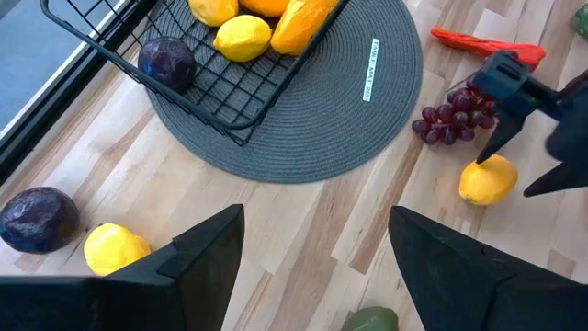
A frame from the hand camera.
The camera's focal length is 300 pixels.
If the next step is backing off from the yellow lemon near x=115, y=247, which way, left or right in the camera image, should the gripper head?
right

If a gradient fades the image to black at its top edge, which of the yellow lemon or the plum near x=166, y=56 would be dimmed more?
the plum

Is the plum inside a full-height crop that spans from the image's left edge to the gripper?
yes

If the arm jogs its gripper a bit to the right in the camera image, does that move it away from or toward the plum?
away from

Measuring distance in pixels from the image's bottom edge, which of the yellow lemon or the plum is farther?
the plum

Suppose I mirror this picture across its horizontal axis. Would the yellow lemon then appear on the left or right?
left

